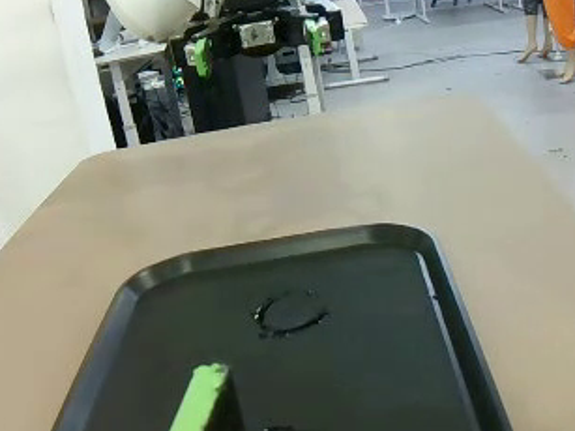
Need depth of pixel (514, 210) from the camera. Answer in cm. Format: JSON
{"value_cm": 54.1}

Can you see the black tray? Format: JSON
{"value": true}

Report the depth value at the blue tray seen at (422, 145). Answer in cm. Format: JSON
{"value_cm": null}

